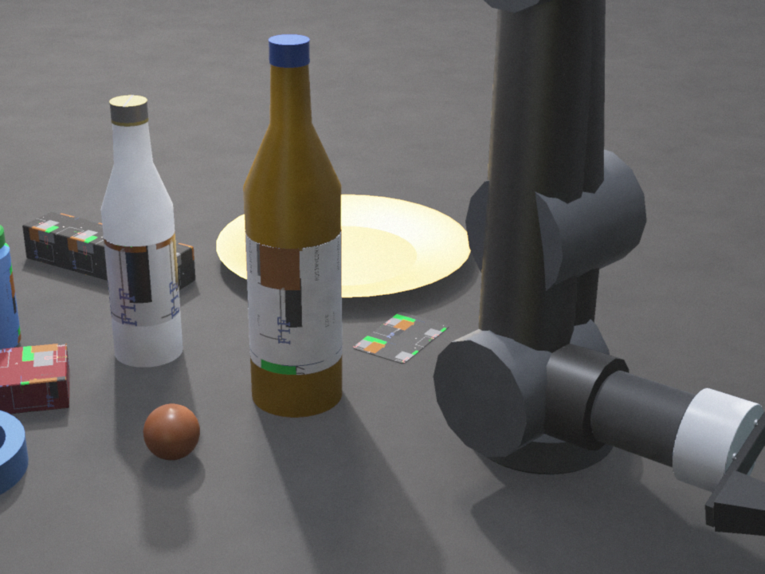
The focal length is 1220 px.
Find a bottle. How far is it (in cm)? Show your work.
Location: (139, 245)
Opposite edges: (128, 96), (148, 367)
Apparent size = √((148 − 128)² + (367 − 96)²) = 272 px
Physical size ≈ 23.6 cm
Distance = focal length × physical size / apparent size = 1220 × 23.6 / 272 = 105.9 cm
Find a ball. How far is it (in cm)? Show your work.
Location: (171, 432)
Opposite edges: (143, 432), (199, 432)
Apparent size = 199 − 143 = 56 px
Physical size ≈ 4.1 cm
Distance = focal length × physical size / apparent size = 1220 × 4.1 / 56 = 89.3 cm
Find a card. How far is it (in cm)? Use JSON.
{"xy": [401, 337], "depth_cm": 111.4}
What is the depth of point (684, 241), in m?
1.324
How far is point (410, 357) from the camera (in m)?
1.081
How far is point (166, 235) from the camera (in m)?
1.024
